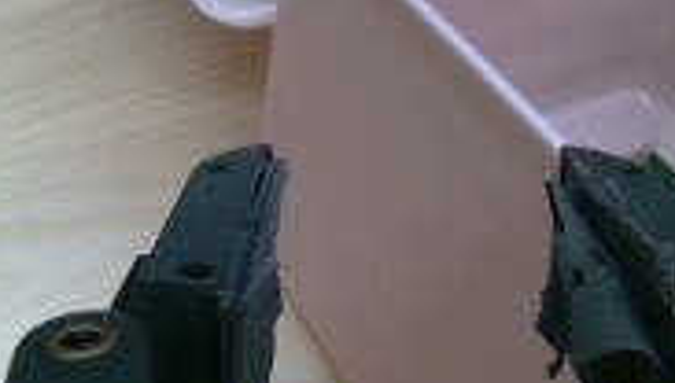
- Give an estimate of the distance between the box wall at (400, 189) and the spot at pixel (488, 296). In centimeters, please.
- 3.1 cm
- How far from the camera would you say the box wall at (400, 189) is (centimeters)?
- 17.3 cm
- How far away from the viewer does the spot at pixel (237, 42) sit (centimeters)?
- 33.4 cm
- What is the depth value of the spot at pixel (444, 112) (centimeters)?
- 15.0 cm
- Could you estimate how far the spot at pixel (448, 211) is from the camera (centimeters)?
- 16.0 cm
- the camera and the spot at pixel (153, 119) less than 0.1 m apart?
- No
